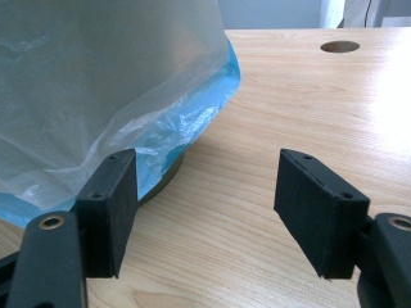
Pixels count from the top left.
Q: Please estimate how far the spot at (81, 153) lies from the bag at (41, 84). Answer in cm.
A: My estimate is 3.9 cm.
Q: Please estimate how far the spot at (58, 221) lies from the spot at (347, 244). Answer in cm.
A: My estimate is 7.8 cm.
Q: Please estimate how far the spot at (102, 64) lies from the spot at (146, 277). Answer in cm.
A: My estimate is 12.6 cm.
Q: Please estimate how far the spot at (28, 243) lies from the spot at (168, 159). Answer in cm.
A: My estimate is 10.4 cm.
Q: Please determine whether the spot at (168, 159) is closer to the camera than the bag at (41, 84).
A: Nope
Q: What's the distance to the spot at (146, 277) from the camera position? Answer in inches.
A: 6.7 in, roughly.
